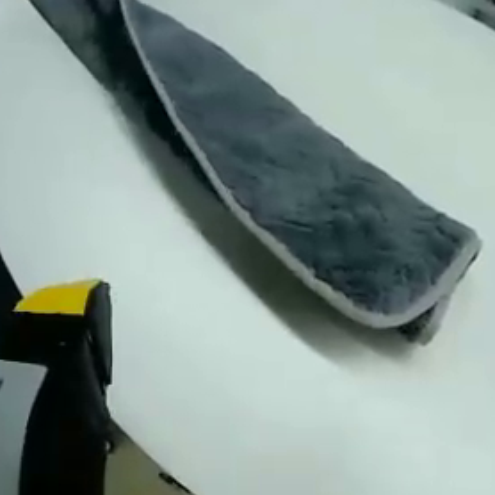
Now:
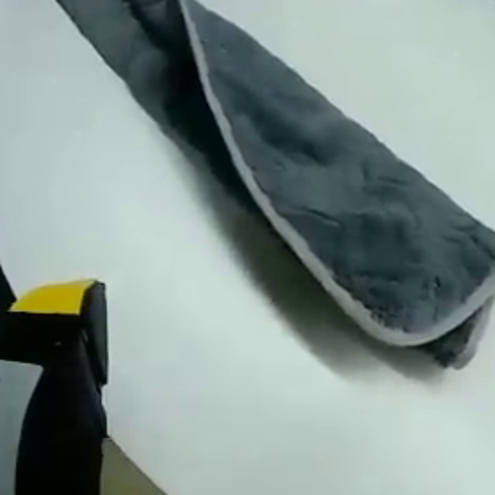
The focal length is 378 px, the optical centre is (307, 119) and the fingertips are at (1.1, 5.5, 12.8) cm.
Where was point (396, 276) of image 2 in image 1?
[370, 267]
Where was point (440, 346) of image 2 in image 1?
[412, 324]
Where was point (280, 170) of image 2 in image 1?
[256, 174]
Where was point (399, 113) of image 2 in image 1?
[368, 122]
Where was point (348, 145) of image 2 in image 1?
[316, 149]
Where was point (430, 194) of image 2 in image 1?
[394, 191]
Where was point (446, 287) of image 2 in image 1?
[416, 272]
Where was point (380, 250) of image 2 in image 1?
[351, 242]
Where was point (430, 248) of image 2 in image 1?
[398, 238]
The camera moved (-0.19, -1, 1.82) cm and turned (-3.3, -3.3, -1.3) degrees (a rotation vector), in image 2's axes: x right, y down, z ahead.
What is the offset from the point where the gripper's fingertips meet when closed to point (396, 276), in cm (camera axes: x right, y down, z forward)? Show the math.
In image 1: (370, 267)
Lens distortion: too large to triangulate
Depth ≈ 16.2 cm
Right of the camera ≈ 4.1 cm
Down from the camera ≈ 7.3 cm
Offset = (right, down, depth) - fingertips = (4.1, 7.3, 16.2) - (1.1, 5.5, 12.8) = (3.0, 1.8, 3.4) cm
Between the fingers? no
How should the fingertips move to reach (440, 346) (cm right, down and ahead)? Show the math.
In image 1: (412, 324)
Lens distortion: too large to triangulate
Depth ≈ 14.7 cm
Right of the camera ≈ 6.3 cm
Down from the camera ≈ 10.7 cm
Offset = (right, down, depth) - fingertips = (6.3, 10.7, 14.7) - (1.1, 5.5, 12.8) = (5.2, 5.2, 1.9) cm
Between the fingers? no
